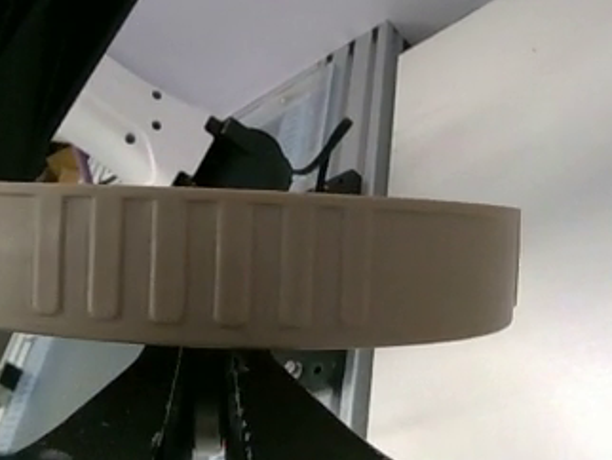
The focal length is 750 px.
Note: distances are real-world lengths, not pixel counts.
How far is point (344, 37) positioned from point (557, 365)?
470mm

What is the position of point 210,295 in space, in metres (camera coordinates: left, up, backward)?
(0.012, -0.008, -0.090)

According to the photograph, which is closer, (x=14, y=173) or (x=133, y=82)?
(x=14, y=173)

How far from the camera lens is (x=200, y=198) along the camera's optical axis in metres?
0.090

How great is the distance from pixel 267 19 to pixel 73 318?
2.349 ft

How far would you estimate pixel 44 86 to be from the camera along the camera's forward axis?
0.563 feet

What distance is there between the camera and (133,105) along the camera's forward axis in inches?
18.16

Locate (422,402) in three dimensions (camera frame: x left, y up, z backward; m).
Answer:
(-0.067, -0.101, -0.449)

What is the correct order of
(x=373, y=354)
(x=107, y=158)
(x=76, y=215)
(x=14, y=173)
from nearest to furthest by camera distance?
(x=76, y=215)
(x=14, y=173)
(x=107, y=158)
(x=373, y=354)

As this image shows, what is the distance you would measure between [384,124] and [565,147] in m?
0.192

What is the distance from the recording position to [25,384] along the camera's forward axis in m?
0.840

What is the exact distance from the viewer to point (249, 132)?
49.8cm

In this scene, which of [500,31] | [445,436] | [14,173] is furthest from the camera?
[500,31]

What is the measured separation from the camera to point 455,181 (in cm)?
54.4

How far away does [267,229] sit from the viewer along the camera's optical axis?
9.2 centimetres

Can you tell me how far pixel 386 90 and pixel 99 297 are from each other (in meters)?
0.613

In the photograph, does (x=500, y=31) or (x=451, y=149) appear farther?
(x=500, y=31)

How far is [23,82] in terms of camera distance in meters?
0.164

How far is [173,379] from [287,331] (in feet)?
0.065

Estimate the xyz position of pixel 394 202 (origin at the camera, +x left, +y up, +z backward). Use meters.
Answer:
(-0.011, 0.004, -0.098)

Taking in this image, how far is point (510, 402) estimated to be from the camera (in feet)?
1.342

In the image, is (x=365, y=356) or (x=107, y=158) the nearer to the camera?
(x=107, y=158)

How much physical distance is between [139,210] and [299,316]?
24 mm
